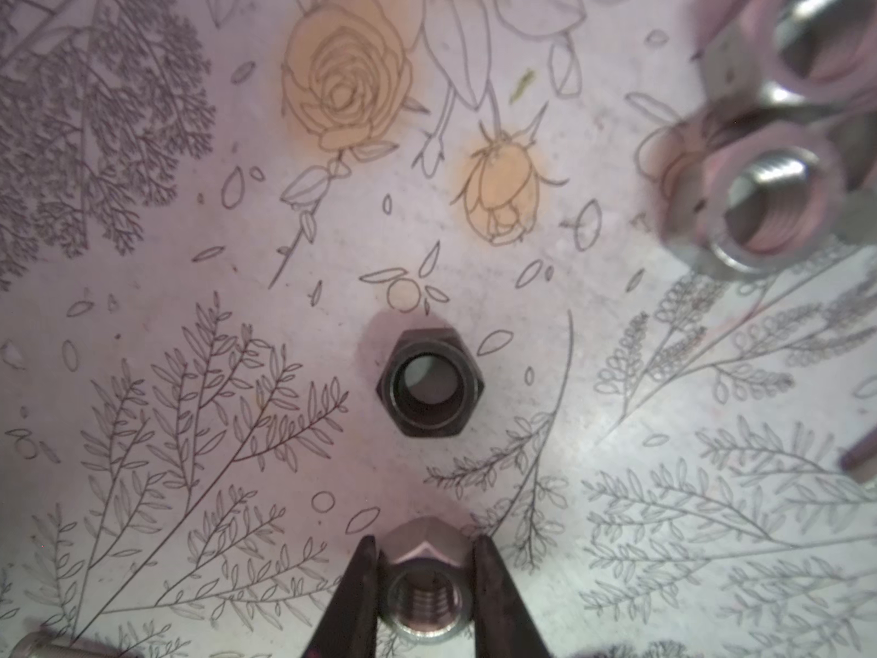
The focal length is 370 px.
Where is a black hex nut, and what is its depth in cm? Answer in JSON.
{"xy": [426, 417], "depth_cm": 7.9}
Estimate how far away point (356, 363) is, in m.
0.085
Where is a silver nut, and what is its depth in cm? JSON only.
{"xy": [426, 551], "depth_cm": 8.4}
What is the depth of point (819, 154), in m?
0.065
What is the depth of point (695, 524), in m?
0.088
